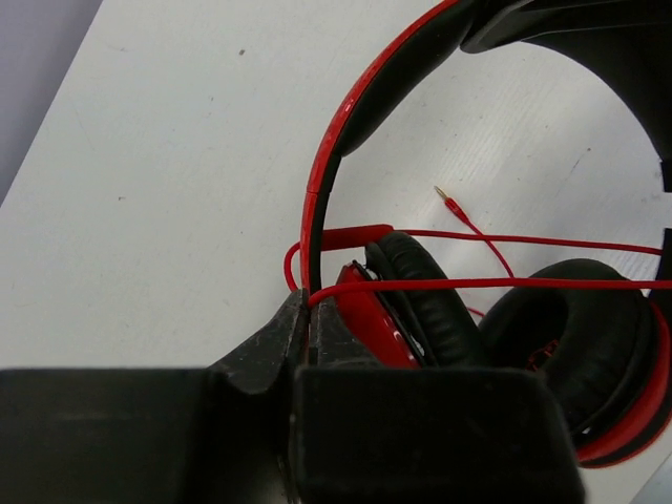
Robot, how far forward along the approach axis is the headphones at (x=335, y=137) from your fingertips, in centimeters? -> Looks like 4.0 cm.
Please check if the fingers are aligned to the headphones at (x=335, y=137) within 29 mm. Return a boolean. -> false
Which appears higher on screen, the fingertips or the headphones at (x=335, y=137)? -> The headphones at (x=335, y=137) is higher in the photo.
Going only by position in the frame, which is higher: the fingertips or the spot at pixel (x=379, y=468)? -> In the frame, the fingertips appear higher than the spot at pixel (x=379, y=468).
